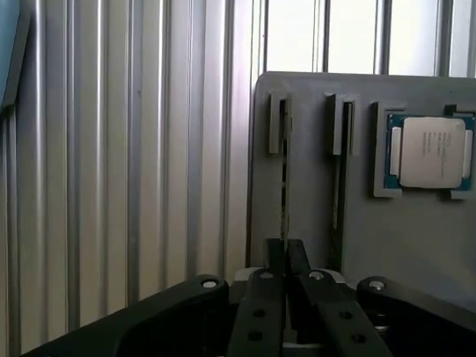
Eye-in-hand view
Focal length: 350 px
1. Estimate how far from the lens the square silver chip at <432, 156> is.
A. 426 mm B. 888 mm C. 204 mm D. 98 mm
C.
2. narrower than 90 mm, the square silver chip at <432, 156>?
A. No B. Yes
B.
